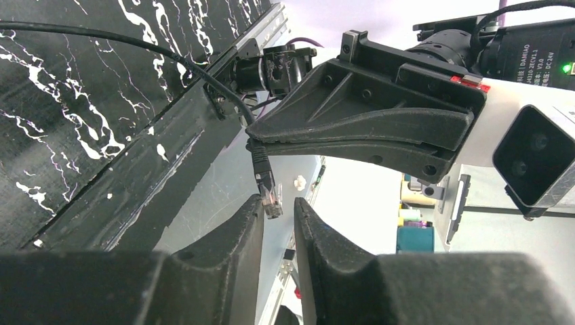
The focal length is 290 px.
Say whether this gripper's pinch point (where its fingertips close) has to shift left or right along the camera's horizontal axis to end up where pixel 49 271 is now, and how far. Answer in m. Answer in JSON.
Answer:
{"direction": "left", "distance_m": 0.023}

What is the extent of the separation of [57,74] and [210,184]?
0.863ft

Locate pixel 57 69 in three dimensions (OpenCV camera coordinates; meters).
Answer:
(-0.213, -0.091, 0.274)

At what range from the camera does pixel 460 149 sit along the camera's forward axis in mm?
179

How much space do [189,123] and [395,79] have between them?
33.4 cm

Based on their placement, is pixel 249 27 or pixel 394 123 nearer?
pixel 394 123

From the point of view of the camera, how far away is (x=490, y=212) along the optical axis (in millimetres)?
2810

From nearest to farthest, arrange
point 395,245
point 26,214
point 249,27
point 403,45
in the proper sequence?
point 26,214 < point 249,27 < point 403,45 < point 395,245

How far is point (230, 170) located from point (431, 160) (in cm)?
41.1

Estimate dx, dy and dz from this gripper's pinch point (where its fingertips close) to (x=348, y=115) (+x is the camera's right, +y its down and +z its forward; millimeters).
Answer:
(43, -49, 32)

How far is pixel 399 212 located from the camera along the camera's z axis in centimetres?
273.2

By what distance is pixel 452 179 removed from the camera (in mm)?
653

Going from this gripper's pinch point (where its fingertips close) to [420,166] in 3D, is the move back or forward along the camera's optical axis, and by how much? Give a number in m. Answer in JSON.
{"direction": "forward", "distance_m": 0.031}

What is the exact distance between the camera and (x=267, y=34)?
65.8 cm

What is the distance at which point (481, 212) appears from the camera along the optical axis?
111.69 inches

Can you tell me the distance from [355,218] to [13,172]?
271.5 centimetres

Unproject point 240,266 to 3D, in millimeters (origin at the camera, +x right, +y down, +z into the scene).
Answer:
(-10, 23, 67)

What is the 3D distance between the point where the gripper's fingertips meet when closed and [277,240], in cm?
61.4

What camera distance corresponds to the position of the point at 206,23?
0.467 m

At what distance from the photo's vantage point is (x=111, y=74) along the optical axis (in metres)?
0.324

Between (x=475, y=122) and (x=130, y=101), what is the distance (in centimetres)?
34.7

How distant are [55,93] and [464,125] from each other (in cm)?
33.7

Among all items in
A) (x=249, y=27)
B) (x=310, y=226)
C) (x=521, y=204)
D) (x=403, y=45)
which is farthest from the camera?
(x=403, y=45)

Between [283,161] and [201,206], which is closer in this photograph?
[201,206]

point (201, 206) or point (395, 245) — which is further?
point (395, 245)

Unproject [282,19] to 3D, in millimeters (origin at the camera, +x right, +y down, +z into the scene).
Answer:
(0, -363, 724)

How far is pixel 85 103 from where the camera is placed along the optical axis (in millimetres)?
300
